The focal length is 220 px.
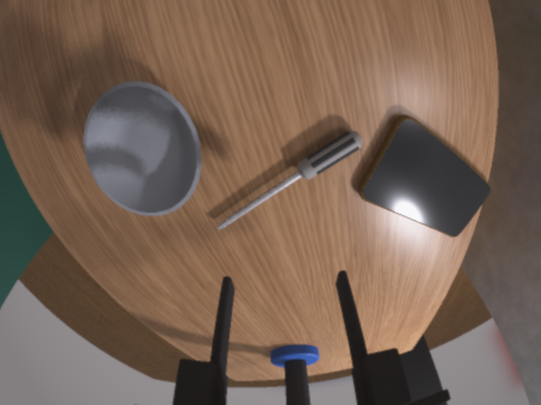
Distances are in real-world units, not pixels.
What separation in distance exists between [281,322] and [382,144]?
25.4 centimetres

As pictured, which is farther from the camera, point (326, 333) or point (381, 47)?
point (326, 333)

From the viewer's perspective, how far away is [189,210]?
174 mm

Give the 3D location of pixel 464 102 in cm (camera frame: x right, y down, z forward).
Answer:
(15.2, -8.2, 11.7)

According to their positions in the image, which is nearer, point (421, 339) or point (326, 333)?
point (326, 333)

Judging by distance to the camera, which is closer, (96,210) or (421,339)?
(96,210)

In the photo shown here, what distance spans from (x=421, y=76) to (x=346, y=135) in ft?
0.244

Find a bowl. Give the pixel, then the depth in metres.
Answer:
[142, 148], 0.140 metres

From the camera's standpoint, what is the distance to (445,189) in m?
0.151

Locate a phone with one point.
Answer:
(423, 179)

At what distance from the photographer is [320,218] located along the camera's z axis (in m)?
0.177

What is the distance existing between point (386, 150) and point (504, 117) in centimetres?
48.2

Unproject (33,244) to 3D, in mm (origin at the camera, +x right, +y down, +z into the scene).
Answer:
(-1466, 230, 791)

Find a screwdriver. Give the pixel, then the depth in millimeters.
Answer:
[307,170], 140 millimeters

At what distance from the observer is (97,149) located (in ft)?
0.410

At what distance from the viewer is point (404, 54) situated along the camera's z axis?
4.17 inches

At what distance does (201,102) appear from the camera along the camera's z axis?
129mm

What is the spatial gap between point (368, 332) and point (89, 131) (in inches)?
17.46

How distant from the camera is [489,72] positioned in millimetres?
97

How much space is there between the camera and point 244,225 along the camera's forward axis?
0.182 meters
